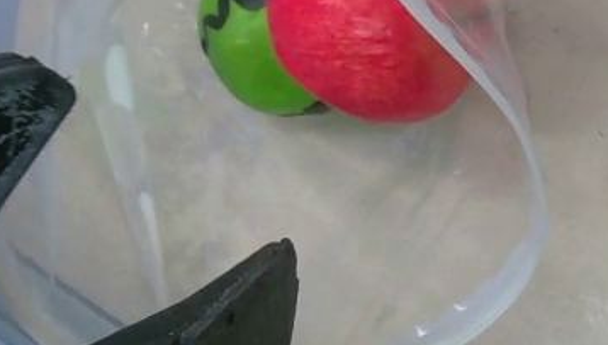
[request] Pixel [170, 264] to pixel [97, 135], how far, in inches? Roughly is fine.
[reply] 4 in.
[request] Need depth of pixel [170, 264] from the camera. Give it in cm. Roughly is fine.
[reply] 47 cm.
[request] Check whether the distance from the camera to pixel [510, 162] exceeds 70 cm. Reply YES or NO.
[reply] NO.
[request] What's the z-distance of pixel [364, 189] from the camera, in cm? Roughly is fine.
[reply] 37 cm.
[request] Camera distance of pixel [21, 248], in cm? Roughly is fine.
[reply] 58 cm.
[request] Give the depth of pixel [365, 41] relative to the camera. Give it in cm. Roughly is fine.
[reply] 22 cm.
